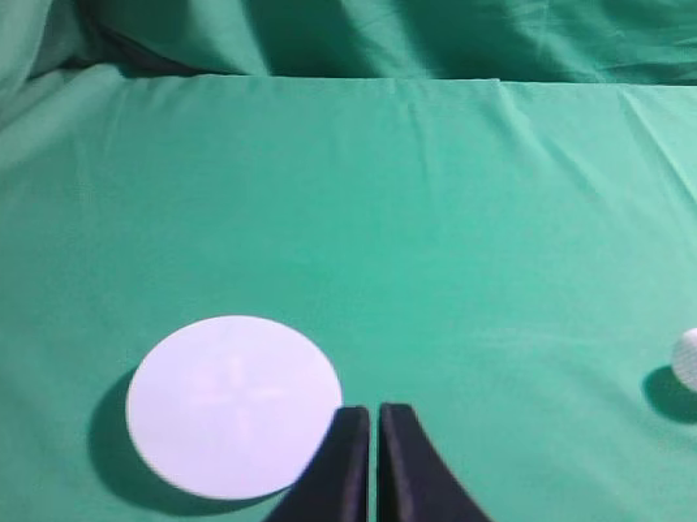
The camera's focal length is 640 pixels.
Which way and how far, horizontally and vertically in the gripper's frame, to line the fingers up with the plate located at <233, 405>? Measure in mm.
Left 78 mm, down 120 mm.
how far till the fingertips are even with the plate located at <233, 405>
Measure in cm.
21.1 cm.
